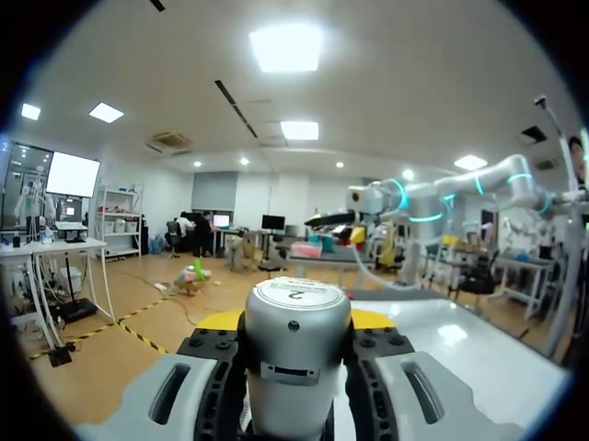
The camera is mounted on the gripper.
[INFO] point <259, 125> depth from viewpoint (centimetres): 291.7
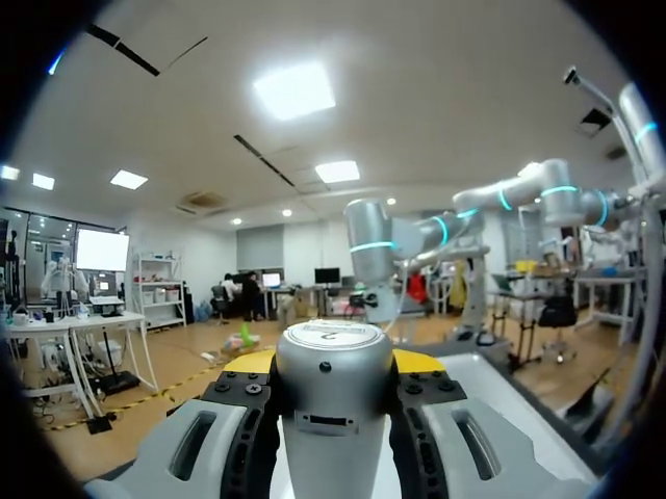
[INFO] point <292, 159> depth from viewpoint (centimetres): 279.3
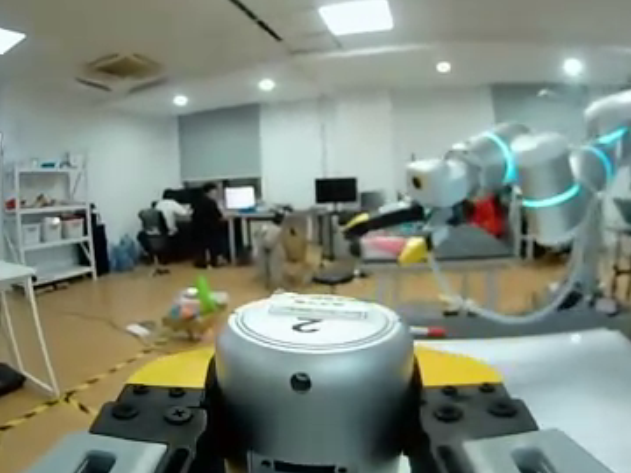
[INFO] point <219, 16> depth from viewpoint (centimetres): 273.1
